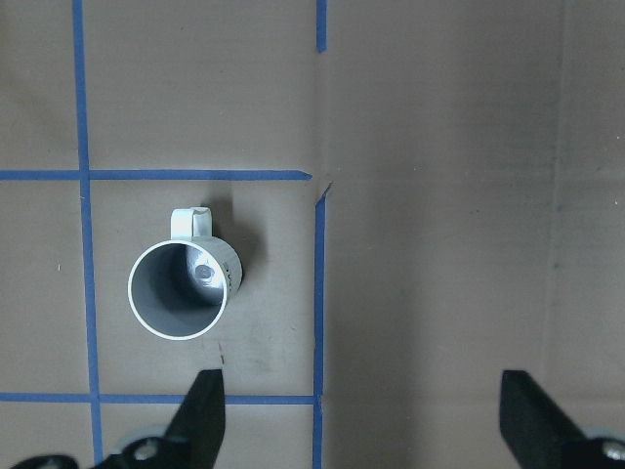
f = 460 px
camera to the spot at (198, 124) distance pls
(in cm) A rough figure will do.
46 cm
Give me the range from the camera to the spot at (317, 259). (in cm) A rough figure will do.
47 cm
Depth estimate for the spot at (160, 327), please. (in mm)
393 mm
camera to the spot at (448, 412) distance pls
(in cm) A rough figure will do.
50 cm
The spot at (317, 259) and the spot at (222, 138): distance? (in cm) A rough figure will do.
16 cm
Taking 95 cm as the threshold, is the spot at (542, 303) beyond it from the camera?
No
